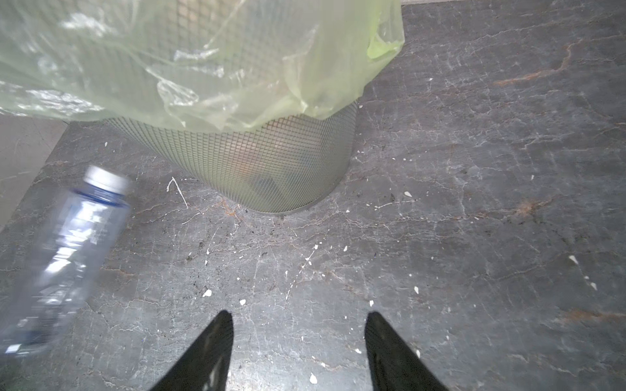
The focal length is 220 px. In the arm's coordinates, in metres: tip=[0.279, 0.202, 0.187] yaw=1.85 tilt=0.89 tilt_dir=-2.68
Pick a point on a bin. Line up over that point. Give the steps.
Bin: pixel (271, 162)
Going straight down, the gripper lands at: (331, 305)
Offset right in the image ≈ -0.031 m
Offset up in the image ≈ 0.103 m
Image right, in the arm's axes = (cos(yaw), sin(yaw)) = (cos(1.85), sin(1.85)) = (-0.276, 0.961)
Image up, in the arm's axes = (-sin(yaw), cos(yaw)) = (-0.961, -0.276)
Move = offset right · image right + offset up · image up = -0.031 · (-0.276, 0.961) + 0.103 · (-0.961, -0.276) = (-0.090, -0.058) m
Target = tip + move = (0.279, 0.202) + (-0.090, -0.058) = (0.189, 0.144) m
Length of the move = √((-0.090)² + (-0.058)²) = 0.107 m
Lined up to begin with (within 0.02 m)? 0.107 ≥ 0.02, so no
